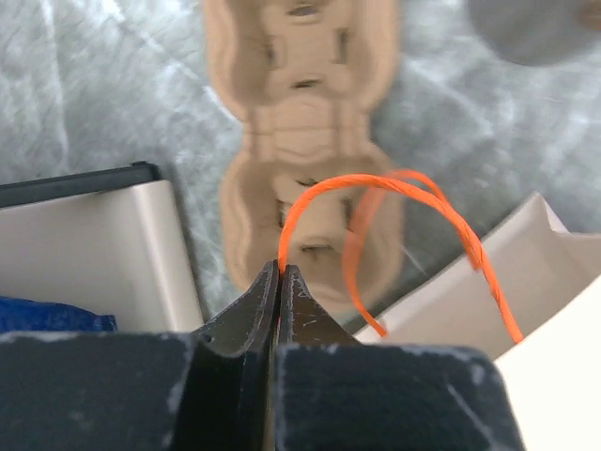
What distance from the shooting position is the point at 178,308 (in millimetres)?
269

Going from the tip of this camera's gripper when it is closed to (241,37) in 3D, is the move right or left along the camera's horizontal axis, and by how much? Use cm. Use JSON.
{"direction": "left", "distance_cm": 2.7}

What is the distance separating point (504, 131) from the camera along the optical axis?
243 mm

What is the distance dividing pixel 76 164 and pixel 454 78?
0.956ft

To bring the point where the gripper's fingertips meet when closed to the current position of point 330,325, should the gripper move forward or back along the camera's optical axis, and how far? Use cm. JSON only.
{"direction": "back", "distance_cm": 6.5}

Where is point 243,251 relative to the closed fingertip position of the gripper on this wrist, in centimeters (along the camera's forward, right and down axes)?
(7.4, -2.8, -0.3)

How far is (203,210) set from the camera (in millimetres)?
284

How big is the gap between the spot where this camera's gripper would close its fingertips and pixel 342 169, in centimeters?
9.3

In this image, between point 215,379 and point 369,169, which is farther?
point 369,169

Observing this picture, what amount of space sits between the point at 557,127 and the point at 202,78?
24.5 cm

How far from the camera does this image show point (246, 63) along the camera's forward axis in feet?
0.708

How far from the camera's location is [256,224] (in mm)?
230

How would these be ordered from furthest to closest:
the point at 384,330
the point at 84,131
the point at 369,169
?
the point at 84,131 → the point at 384,330 → the point at 369,169

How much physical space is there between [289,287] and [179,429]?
0.262ft

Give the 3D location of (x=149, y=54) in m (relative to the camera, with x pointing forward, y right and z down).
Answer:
(0.269, -0.110, -0.128)

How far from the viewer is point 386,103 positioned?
25.1cm

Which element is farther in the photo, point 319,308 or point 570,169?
point 570,169

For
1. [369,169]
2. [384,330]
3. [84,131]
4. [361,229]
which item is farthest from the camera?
[84,131]

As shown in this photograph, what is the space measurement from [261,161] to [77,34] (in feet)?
0.621

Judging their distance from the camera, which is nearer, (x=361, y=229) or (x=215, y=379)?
(x=215, y=379)

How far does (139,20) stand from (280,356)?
306mm

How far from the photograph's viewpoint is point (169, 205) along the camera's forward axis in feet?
0.865

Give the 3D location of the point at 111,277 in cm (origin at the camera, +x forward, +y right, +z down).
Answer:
(26.8, -13.8, 3.6)

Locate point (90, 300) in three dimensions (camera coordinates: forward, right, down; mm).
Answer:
(274, -157, 54)

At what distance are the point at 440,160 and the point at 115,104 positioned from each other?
0.805 feet

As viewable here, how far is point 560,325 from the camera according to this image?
0.458 ft

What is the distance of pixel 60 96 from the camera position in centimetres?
28.5
